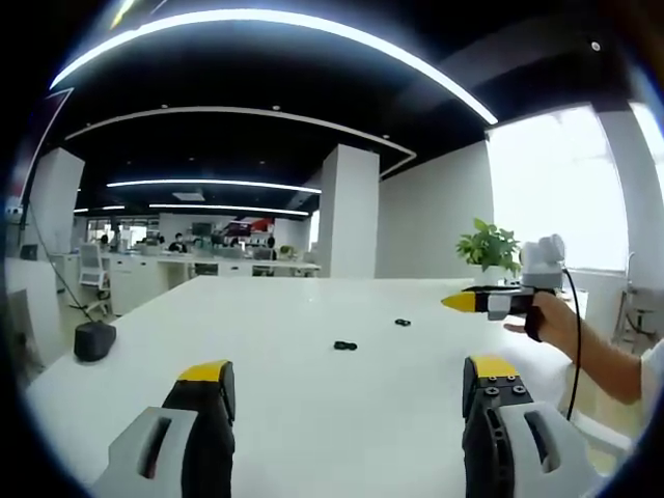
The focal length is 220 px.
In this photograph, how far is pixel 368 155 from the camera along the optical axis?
3.348m

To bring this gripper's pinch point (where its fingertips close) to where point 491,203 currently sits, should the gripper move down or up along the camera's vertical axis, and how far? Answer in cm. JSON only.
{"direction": "up", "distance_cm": 72.3}

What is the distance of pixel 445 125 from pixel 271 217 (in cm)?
453.5

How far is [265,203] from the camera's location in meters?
5.439

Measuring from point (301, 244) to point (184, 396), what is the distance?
18.032 feet

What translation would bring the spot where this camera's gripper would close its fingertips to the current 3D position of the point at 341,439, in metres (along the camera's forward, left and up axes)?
(0.000, -0.002, -0.083)

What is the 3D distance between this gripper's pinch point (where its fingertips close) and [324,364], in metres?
0.146

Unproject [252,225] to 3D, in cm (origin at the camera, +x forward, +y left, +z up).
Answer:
(501.1, 218.0, 85.9)

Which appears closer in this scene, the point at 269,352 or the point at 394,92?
the point at 269,352

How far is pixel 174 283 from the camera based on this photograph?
216.5 centimetres

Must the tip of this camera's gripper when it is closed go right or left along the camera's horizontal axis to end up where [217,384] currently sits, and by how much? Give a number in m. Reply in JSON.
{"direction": "left", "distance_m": 0.052}

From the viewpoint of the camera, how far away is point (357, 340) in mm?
328

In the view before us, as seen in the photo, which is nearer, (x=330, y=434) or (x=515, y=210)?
(x=330, y=434)

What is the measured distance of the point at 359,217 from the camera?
3297 millimetres

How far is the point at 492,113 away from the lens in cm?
155.1

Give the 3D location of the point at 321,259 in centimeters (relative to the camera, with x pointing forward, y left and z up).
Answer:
(341.8, 32.5, 1.5)

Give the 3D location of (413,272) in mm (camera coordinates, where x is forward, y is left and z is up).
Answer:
(3248, -1094, -176)

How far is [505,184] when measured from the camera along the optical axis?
195.7 cm

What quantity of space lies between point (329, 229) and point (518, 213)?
2577 millimetres

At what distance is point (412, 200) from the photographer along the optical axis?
3.335m

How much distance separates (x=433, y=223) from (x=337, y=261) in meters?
1.495

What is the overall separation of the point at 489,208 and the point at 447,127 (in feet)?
3.984

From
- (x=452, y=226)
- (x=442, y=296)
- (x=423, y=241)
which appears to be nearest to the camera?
(x=442, y=296)

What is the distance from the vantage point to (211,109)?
2.104m

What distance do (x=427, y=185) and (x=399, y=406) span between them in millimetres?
3385

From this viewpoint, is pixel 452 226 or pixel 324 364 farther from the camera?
pixel 452 226

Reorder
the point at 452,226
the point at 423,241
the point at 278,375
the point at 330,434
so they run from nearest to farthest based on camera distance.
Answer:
the point at 330,434 < the point at 278,375 < the point at 452,226 < the point at 423,241
